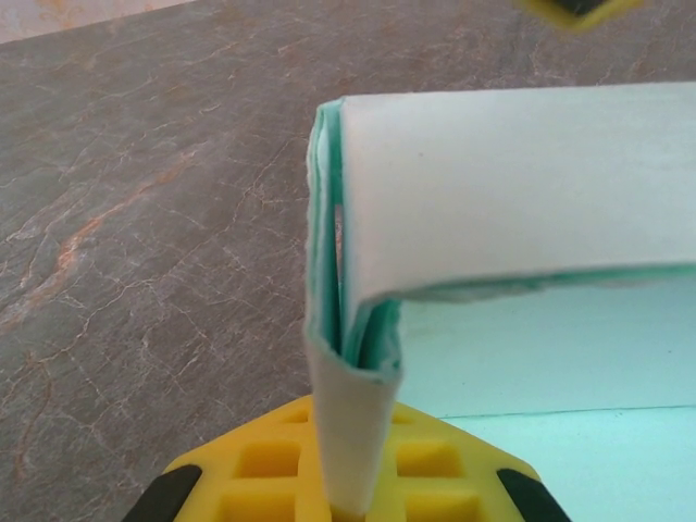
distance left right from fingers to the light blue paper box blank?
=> Right: 2.0 cm
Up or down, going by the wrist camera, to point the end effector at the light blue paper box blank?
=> Up
